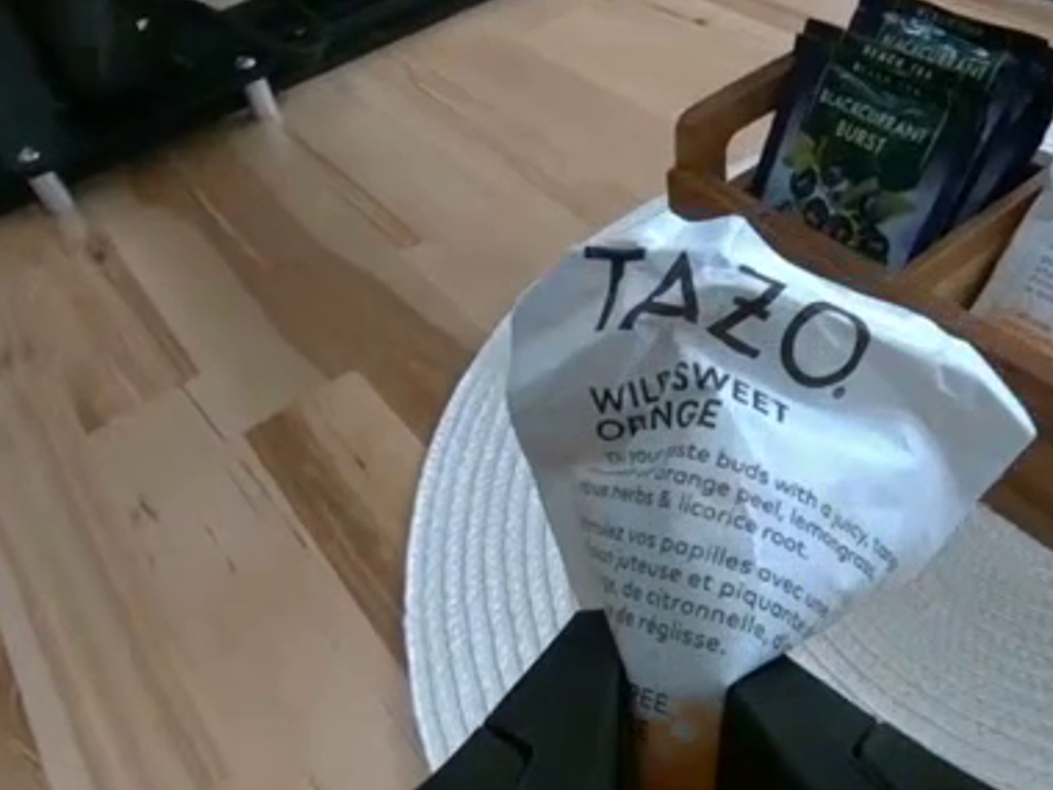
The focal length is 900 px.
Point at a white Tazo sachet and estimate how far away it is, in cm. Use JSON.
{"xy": [771, 436], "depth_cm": 9.0}
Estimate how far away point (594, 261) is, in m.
0.098
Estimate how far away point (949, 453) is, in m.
0.100
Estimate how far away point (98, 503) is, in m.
0.290
